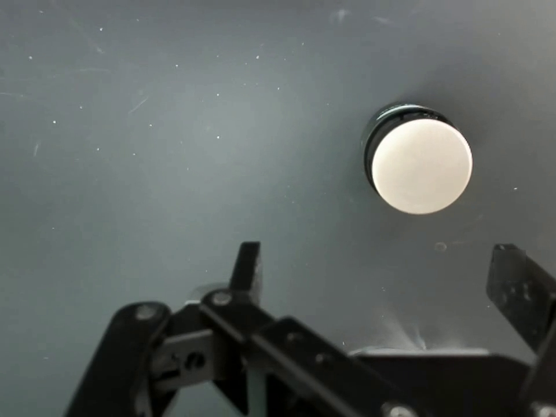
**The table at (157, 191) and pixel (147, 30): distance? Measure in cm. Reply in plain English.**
The real-world distance between the table at (157, 191) and pixel (147, 30) is approximately 13.8 cm.

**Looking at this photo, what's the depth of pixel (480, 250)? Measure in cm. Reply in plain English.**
Pixel (480, 250) appears at a camera distance of 36.3 cm.

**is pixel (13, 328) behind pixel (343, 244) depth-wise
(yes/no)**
yes

